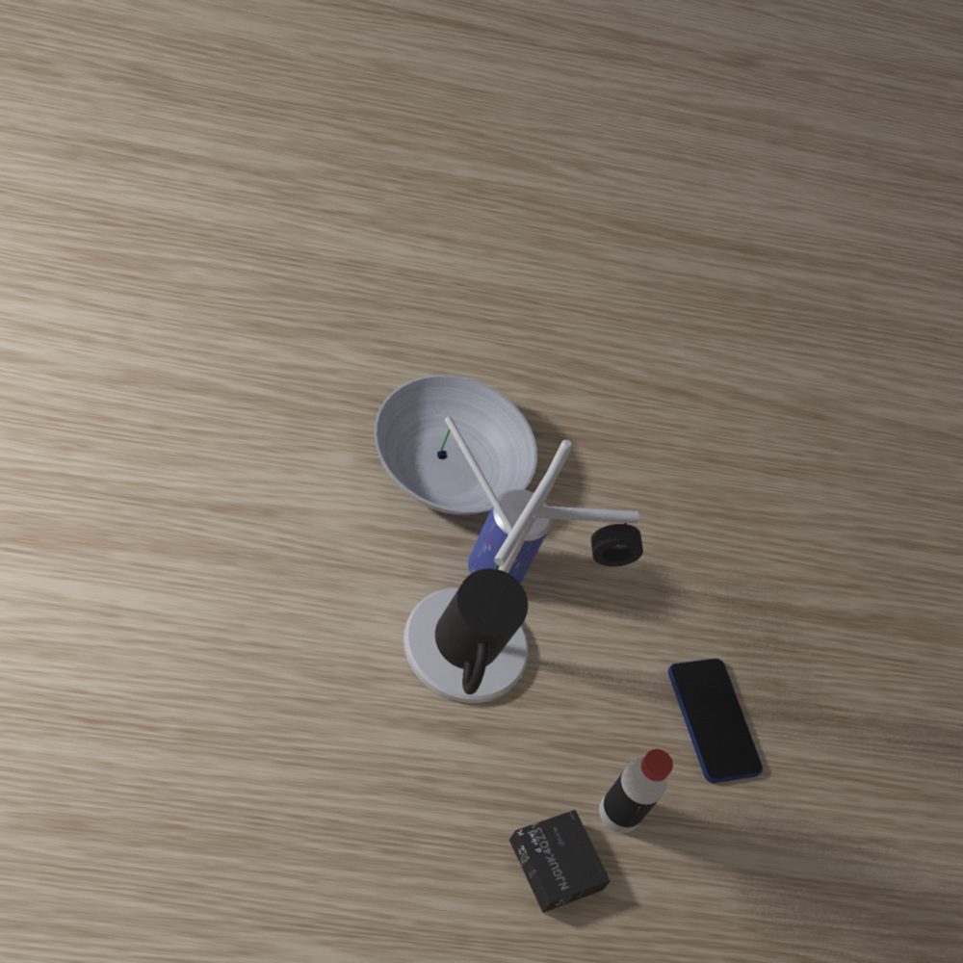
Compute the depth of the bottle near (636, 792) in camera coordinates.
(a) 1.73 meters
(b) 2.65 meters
a
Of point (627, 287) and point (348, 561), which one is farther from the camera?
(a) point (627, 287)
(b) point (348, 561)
a
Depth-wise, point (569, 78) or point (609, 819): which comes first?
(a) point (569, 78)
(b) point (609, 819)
b
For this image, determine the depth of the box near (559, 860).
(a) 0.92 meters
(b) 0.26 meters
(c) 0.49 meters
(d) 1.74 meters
d
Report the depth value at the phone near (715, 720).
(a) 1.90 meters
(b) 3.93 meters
a
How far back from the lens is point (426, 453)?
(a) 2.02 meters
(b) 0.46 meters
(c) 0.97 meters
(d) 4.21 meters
a
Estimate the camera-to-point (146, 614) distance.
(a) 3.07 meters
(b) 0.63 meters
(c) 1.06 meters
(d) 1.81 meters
d
